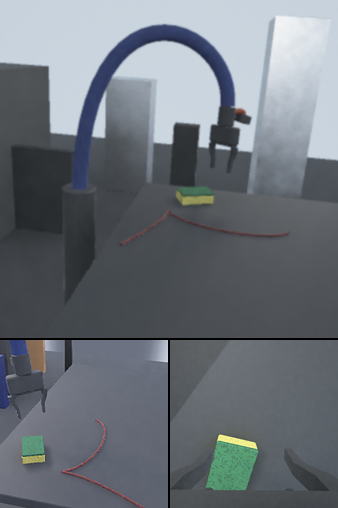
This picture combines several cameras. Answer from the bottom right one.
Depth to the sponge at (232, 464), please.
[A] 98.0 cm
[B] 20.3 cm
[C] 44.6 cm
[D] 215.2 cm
B
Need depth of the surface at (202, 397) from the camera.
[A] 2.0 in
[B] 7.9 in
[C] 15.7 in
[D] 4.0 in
B
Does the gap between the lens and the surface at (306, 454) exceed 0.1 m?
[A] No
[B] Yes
B
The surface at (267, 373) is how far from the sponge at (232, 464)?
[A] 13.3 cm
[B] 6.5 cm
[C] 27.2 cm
A
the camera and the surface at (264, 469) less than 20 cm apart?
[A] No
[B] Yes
A
